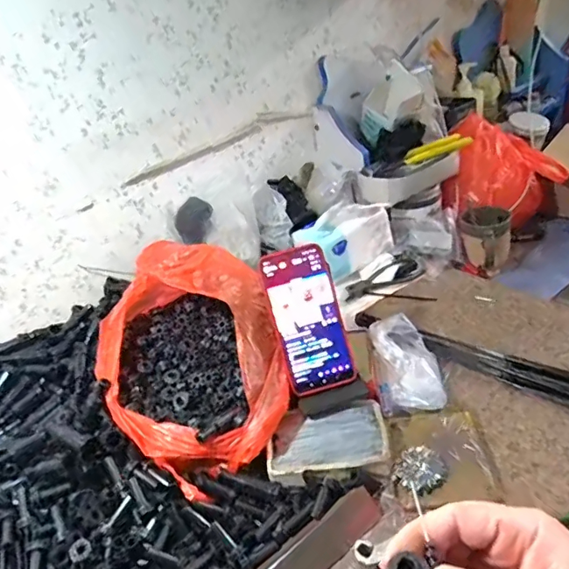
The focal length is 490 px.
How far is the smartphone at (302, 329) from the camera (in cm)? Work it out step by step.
Opposite edges: (289, 248), (328, 389)
Real size parallel to the image plane ≈ 16.8 cm
Size in pixels = √((328 - 289)² + (389 - 248)²) = 146 px
Distance = focal length × real size / size in pixels = 490 × 16.8 / 146 = 56.4 cm
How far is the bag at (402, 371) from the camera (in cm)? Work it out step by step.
Opposite edges: (391, 315), (416, 412)
Real size parallel to the image plane ≈ 12.3 cm
Size in pixels = √((416 - 391)² + (412 - 315)²) = 100 px
Distance = focal length × real size / size in pixels = 490 × 12.3 / 100 = 60.3 cm
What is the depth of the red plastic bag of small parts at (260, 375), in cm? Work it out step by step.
Opposite edges: (192, 245), (192, 501)
Real size parallel to the image plane ≈ 30.3 cm
Size in pixels = 501 - 245 = 256 px
Distance = focal length × real size / size in pixels = 490 × 30.3 / 256 = 58.0 cm
